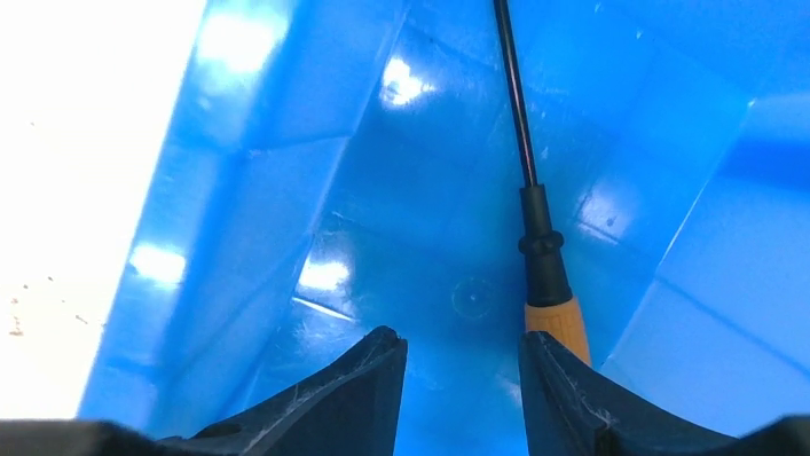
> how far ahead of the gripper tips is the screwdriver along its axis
about 0.021 metres
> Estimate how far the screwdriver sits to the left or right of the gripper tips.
right by 0.032 metres
